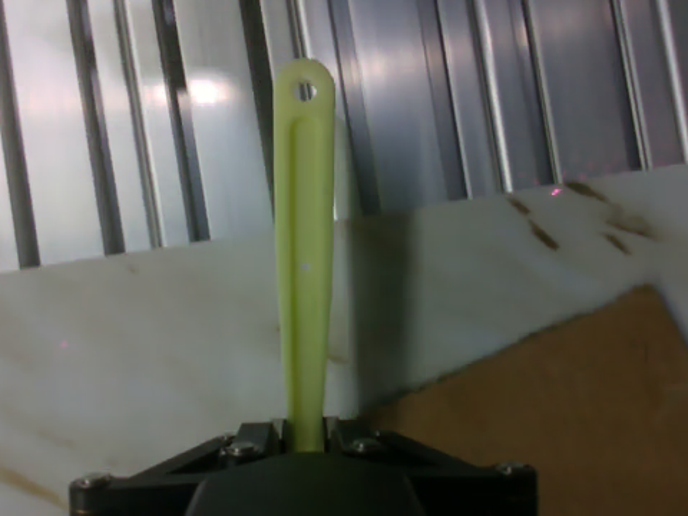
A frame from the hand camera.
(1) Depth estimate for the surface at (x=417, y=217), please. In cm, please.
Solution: Approx. 29.3 cm
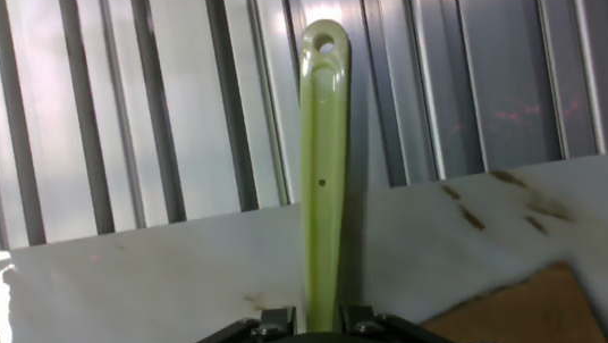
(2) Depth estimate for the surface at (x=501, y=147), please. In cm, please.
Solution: Approx. 25.8 cm
